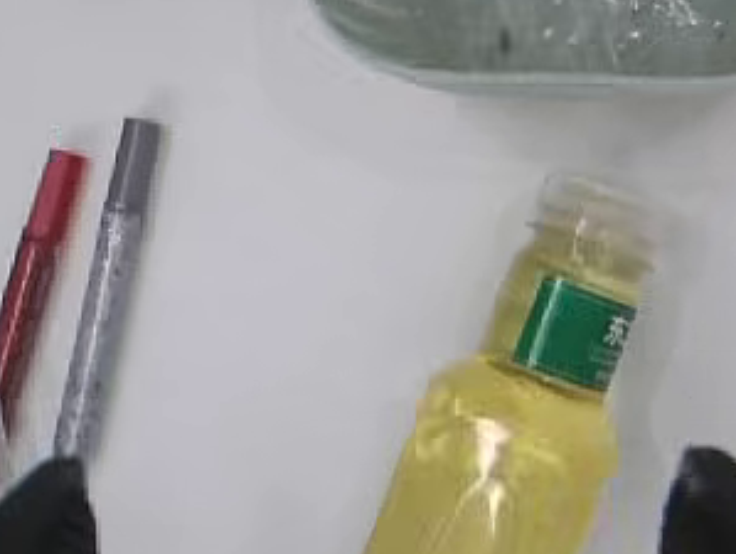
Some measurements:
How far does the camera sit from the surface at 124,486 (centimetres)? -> 43 centimetres.
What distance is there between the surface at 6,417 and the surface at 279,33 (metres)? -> 0.17 metres.
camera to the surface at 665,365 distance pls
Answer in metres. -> 0.39 metres.
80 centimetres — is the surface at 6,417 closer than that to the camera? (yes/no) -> Yes.
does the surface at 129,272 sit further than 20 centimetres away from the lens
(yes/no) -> Yes.
